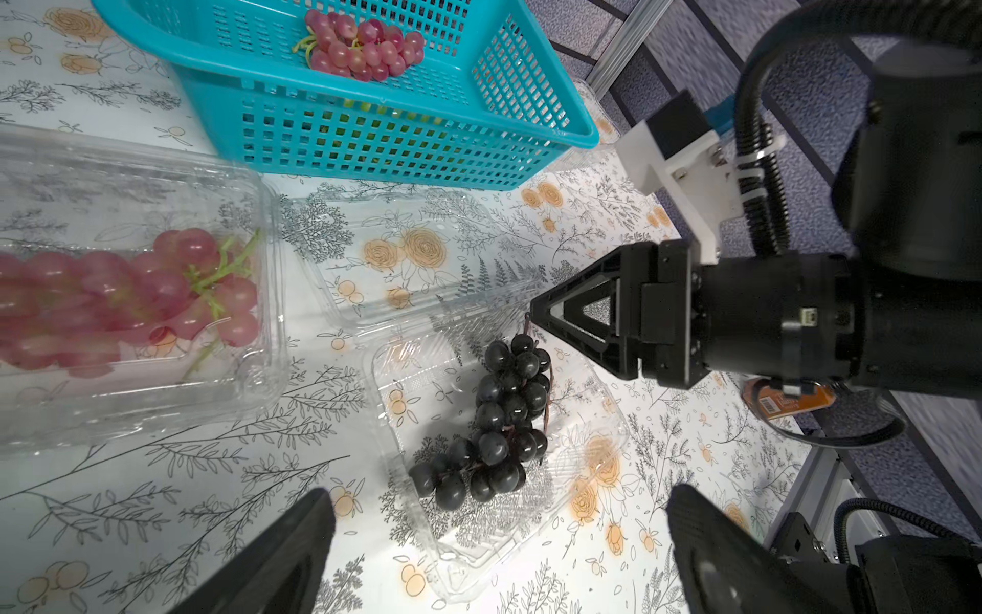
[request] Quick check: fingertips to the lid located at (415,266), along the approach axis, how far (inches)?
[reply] about 8.6 inches
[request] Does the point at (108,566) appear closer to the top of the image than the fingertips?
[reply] no
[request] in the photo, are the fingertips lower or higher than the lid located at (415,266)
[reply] lower
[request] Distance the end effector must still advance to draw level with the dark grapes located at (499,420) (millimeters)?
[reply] about 114 millimeters
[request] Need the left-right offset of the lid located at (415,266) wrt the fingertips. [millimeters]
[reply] left 69 millimeters
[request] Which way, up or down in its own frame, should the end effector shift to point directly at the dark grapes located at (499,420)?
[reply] down
